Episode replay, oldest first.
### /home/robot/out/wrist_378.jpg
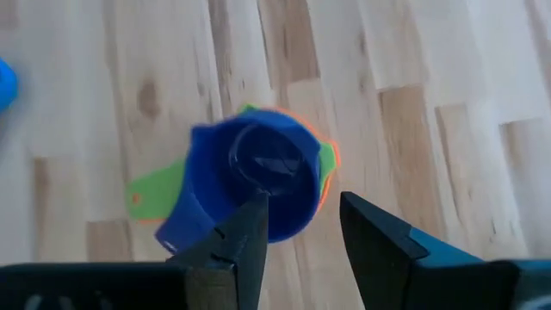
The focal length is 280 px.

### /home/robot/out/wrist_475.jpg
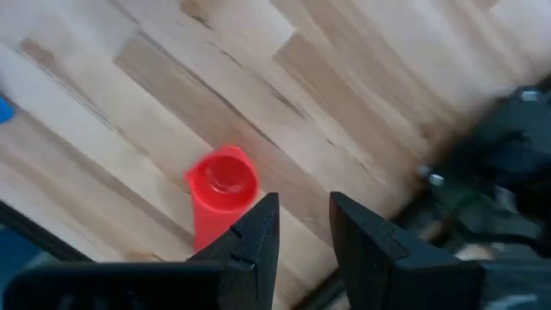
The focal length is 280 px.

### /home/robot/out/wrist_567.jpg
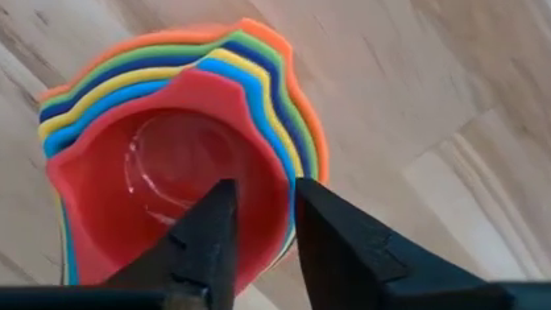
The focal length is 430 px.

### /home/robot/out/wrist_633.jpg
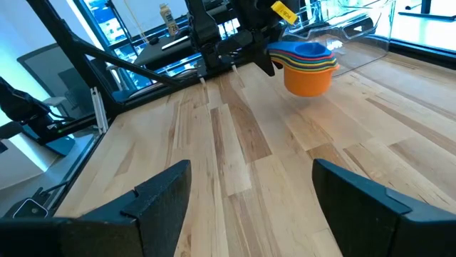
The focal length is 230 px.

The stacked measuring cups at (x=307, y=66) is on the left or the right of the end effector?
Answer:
right
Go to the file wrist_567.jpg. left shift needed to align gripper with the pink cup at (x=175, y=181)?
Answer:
yes
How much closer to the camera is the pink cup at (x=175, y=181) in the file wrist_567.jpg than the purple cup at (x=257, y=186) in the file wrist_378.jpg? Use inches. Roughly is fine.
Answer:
2 in
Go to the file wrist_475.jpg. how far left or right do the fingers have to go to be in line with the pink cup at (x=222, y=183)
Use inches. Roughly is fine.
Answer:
3 in left
